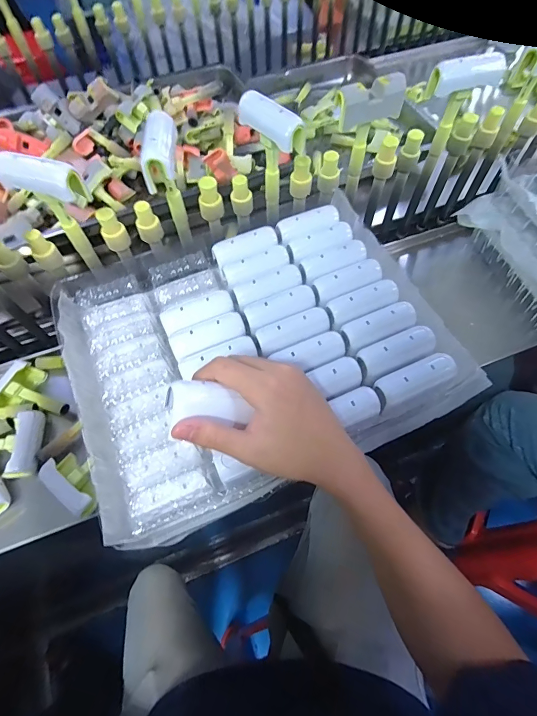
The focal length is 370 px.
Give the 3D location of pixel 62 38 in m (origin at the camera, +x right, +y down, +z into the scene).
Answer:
(-0.389, -0.603, 0.700)

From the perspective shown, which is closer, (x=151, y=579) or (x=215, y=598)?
(x=151, y=579)

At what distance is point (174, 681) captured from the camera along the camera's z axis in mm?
513

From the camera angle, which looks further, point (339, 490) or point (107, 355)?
point (107, 355)

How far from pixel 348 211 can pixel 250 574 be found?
1.084 m

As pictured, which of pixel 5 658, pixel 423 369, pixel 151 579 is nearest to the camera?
pixel 423 369

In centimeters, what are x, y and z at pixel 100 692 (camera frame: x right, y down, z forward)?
(-41.6, 82.9, 91.9)

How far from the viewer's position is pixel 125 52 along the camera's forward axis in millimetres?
766

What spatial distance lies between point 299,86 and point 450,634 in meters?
1.009

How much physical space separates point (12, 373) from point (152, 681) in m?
0.466

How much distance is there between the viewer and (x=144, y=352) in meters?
0.364

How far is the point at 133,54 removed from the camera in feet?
2.513

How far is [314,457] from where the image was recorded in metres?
0.279

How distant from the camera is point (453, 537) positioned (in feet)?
3.160

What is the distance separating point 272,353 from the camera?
0.361m

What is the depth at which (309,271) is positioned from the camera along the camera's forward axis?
0.409 m

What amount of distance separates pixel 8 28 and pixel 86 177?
14.99 inches

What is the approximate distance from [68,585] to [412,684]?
907 mm

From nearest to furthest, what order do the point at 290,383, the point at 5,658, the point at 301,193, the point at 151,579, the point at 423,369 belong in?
the point at 290,383, the point at 423,369, the point at 301,193, the point at 151,579, the point at 5,658

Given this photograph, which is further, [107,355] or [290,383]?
[107,355]

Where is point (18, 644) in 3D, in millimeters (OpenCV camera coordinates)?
(-618, 708, 915)

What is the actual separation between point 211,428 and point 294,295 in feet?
0.605

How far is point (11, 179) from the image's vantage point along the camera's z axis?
1.081 ft
